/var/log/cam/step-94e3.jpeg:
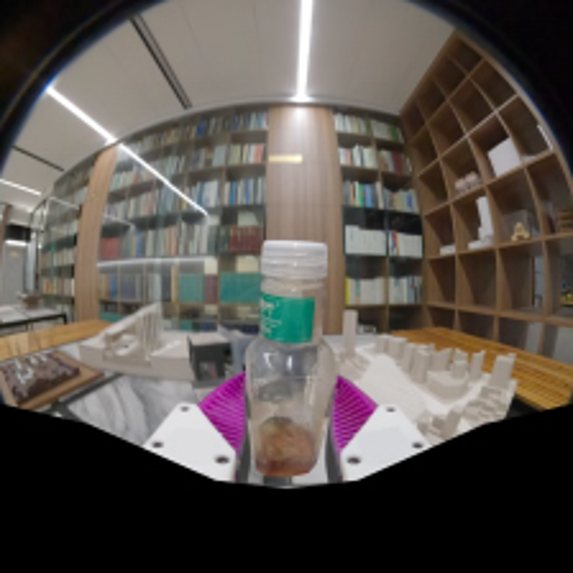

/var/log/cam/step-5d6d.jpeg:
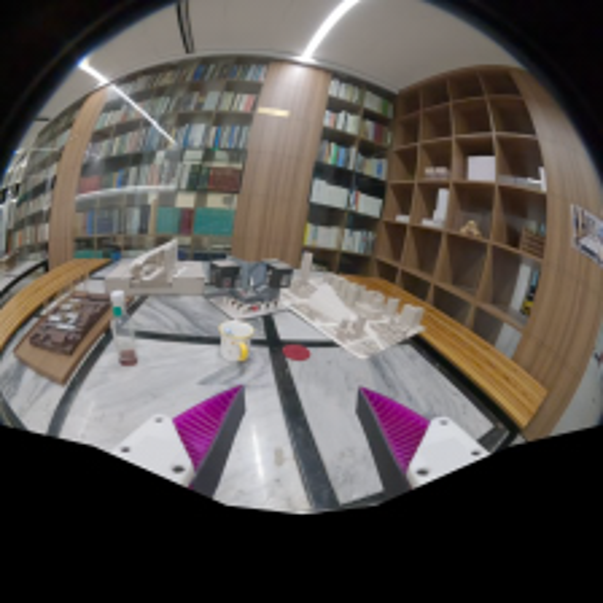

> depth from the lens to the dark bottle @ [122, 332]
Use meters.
0.46 m
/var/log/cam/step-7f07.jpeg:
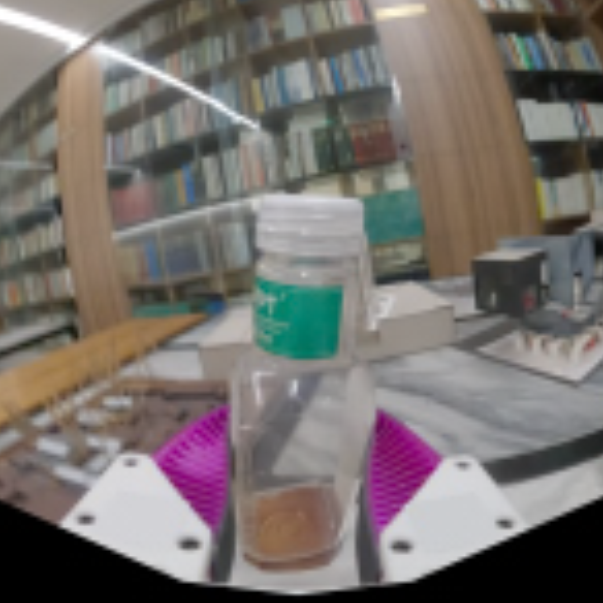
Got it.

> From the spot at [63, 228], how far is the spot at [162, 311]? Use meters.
1.33 m
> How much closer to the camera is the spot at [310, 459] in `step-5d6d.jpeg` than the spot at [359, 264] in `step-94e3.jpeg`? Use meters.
1.94 m
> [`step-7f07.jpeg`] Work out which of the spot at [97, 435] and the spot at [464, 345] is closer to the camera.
the spot at [97, 435]
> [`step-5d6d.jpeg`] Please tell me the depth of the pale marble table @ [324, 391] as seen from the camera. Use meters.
0.59 m
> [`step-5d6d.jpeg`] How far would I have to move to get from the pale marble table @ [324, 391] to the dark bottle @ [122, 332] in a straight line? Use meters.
0.55 m
